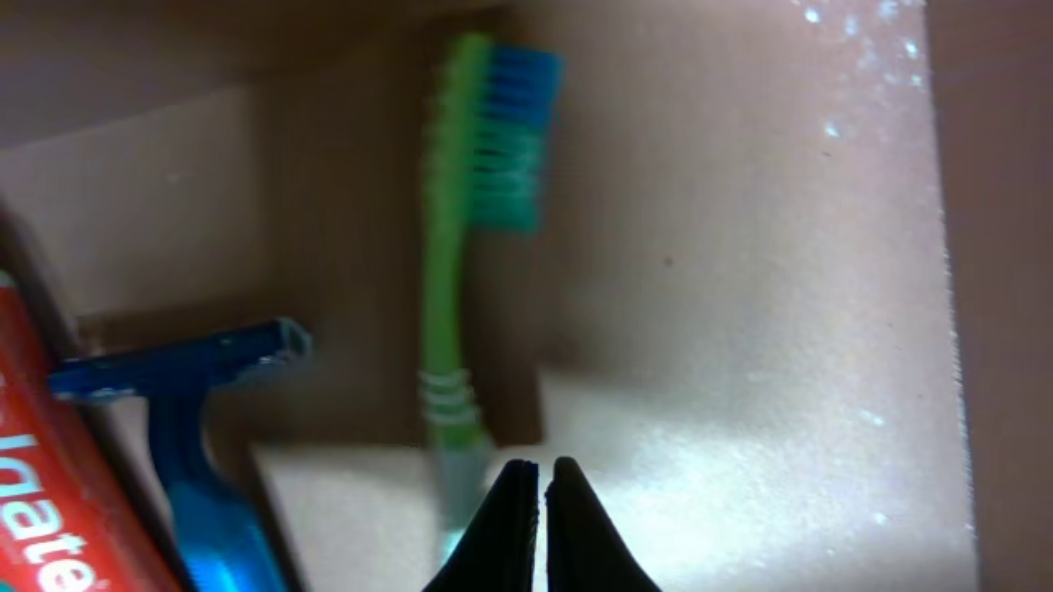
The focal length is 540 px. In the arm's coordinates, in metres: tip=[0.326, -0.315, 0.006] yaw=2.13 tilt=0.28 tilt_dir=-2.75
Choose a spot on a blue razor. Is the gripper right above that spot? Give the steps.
Blue razor: pixel (173, 372)
Where the gripper would land: (522, 451)
Offset right in the picture ~ -0.061 m
Offset up in the picture ~ 0.019 m
Picture right, in the arm's axes = (cos(yaw), sin(yaw)) = (cos(2.13), sin(2.13)) = (-0.531, 0.848)
Picture up, in the arm's axes = (-sin(yaw), cos(yaw)) = (-0.848, -0.531)
Move = offset right * picture right + offset up * picture up = -0.061 * (-0.531, 0.848) + 0.019 * (-0.848, -0.531) = (0.016, -0.062) m
New position = tip + move = (0.326, -0.315) + (0.016, -0.062) = (0.342, -0.377) m
Distance to move = sqrt(0.016**2 + (-0.062)**2) = 0.064 m
Lined up (within 0.02 m)? 0.064 >= 0.02, so no
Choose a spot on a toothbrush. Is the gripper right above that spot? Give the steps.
Toothbrush: pixel (499, 83)
Where the gripper would land: (522, 451)
Offset right in the picture ~ -0.005 m
Offset up in the picture ~ 0.069 m
Picture right, in the arm's axes = (cos(yaw), sin(yaw)) = (cos(2.13), sin(2.13)) = (-0.531, 0.848)
Picture up, in the arm's axes = (-sin(yaw), cos(yaw)) = (-0.848, -0.531)
Move = offset right * picture right + offset up * picture up = -0.005 * (-0.531, 0.848) + 0.069 * (-0.848, -0.531) = (-0.056, -0.041) m
New position = tip + move = (0.326, -0.315) + (-0.056, -0.041) = (0.270, -0.356) m
Distance to move = sqrt((-0.056)**2 + (-0.041)**2) = 0.069 m
Lined up (within 0.02 m)? 0.069 >= 0.02, so no
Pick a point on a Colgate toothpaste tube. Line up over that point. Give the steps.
Colgate toothpaste tube: pixel (78, 548)
Where the gripper would land: (522, 451)
Offset right in the picture ~ -0.077 m
Offset up in the picture ~ -0.010 m
Picture right, in the arm's axes = (cos(yaw), sin(yaw)) = (cos(2.13), sin(2.13)) = (-0.531, 0.848)
Picture up, in the arm's axes = (-sin(yaw), cos(yaw)) = (-0.848, -0.531)
Move = offset right * picture right + offset up * picture up = -0.077 * (-0.531, 0.848) + (-0.010) * (-0.848, -0.531) = (0.049, -0.060) m
New position = tip + move = (0.326, -0.315) + (0.049, -0.060) = (0.375, -0.375) m
Distance to move = sqrt(0.049**2 + (-0.060)**2) = 0.077 m
Lined up before the move (within 0.02 m)? 0.077 >= 0.02, so no
